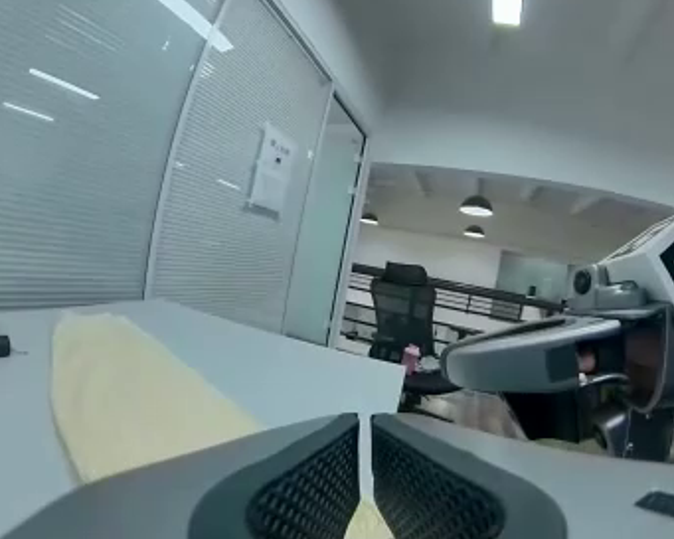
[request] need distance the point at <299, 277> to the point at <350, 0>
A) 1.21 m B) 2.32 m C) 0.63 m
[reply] B
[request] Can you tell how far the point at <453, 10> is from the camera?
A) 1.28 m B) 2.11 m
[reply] B
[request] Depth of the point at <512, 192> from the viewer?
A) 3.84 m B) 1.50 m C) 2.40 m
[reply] A
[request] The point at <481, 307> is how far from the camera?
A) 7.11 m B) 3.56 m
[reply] B
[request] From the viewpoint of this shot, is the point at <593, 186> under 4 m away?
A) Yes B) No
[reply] A
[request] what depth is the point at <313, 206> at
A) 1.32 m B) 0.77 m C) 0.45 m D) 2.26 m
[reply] D
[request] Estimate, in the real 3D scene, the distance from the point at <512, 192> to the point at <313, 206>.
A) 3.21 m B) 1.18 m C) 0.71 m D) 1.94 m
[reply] A
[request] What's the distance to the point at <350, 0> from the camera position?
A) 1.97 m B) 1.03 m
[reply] A
